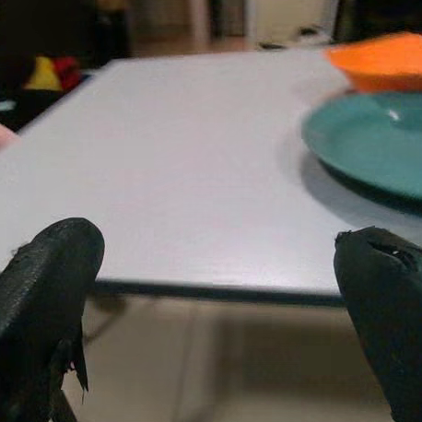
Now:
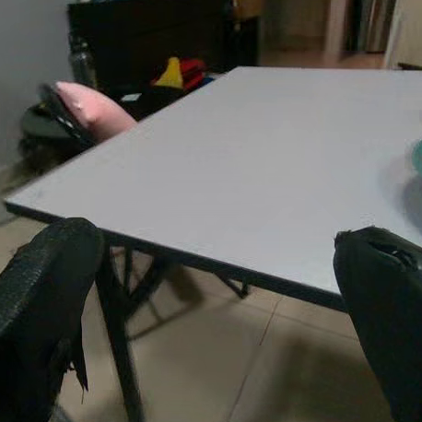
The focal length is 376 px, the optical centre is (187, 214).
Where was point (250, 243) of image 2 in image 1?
[170, 250]
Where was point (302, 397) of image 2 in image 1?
[239, 374]
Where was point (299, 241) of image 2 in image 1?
[219, 237]
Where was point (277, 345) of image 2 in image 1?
[207, 331]
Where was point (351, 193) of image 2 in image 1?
[255, 177]
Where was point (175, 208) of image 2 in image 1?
hidden
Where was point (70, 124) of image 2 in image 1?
out of view
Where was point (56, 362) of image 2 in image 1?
on the gripper
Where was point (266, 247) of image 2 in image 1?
[188, 250]
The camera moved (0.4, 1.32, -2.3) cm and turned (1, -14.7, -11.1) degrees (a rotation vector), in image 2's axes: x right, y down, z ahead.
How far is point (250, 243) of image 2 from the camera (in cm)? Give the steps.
Match in image 1: (170, 250)
Lens distortion: small
With the camera's turn undone = (170, 250) rotated by (-1, 14.7, 11.1) degrees = (260, 263)
Disparity in y = 263 - 243 = 20 px
Pixels from centre = 263 - 214 = 49 px
Depth = (focal length · move down - pixels from centre · move ahead) / disparity = (376 · 1.32 - 49 · (-2.3)) / 20 = (496.32 - (-112.7)) / 20 = 609.02 / 20 = 30.5 cm
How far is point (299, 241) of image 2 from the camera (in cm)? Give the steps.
Match in image 1: (219, 237)
Lens distortion: small
With the camera's turn undone = (219, 237) rotated by (-1, 14.7, 11.1) degrees = (314, 261)
Disparity in y = 261 - 241 = 20 px
Pixels from centre = 261 - 214 = 47 px
Depth = (focal length · move down - pixels from centre · move ahead) / disparity = (376 · 1.32 - 47 · (-2.3)) / 20 = (496.32 - (-108.1)) / 20 = 604.42 / 20 = 30.2 cm
